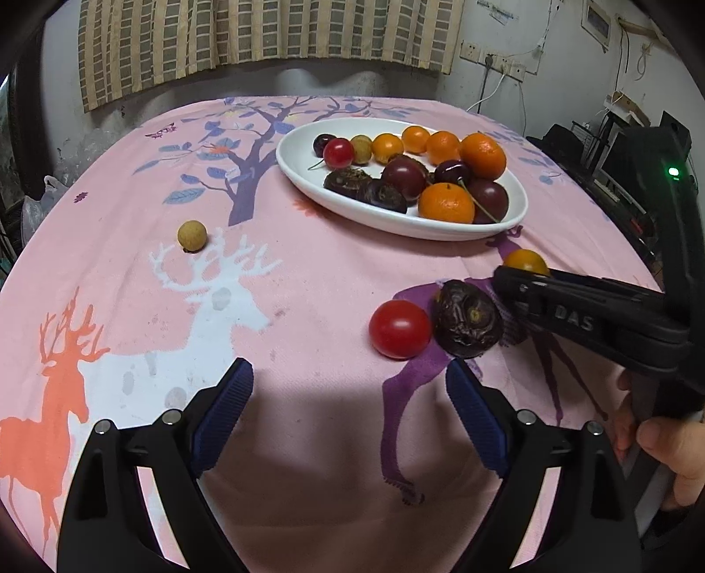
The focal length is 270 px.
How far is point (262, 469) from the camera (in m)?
0.098
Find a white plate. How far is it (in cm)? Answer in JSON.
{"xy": [294, 150], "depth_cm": 24.6}
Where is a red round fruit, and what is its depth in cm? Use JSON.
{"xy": [339, 154], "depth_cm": 23.5}
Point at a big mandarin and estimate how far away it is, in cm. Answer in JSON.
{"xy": [441, 202], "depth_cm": 17.7}
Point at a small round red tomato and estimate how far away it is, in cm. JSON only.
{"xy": [400, 327], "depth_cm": 12.3}
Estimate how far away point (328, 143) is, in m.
0.237
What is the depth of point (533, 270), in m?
0.154
